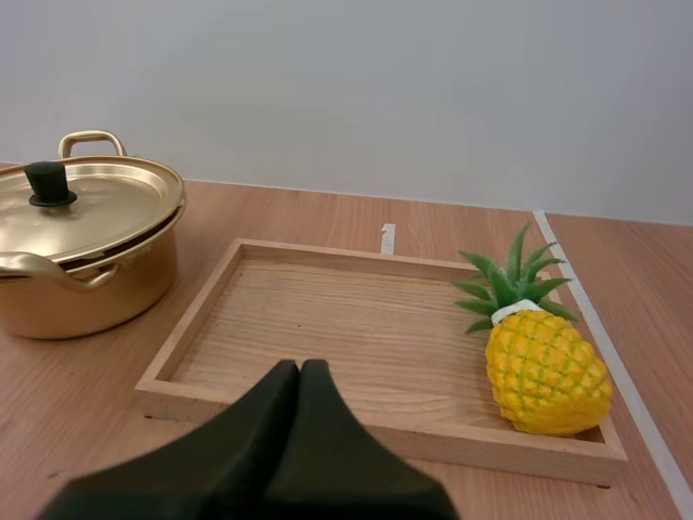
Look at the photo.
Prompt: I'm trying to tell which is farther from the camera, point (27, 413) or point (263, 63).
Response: point (263, 63)

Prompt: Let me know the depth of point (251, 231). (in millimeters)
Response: 414

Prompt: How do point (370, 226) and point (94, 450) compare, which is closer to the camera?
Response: point (94, 450)

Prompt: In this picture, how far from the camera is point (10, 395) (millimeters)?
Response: 251

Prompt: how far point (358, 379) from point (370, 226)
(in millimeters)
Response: 201

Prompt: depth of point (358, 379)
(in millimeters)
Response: 261

